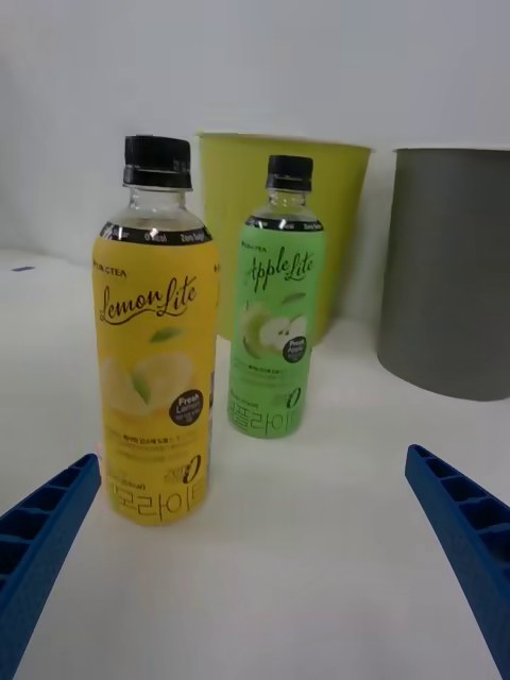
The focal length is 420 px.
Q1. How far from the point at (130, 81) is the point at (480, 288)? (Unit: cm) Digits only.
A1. 57.1

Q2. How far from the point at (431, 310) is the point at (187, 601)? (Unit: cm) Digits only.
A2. 33.0

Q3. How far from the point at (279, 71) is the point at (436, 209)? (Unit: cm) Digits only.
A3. 30.4

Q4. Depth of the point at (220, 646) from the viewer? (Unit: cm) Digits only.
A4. 18.6

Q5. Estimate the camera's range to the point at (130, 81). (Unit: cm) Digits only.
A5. 61.6

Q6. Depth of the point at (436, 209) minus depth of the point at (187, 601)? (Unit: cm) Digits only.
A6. 16.9

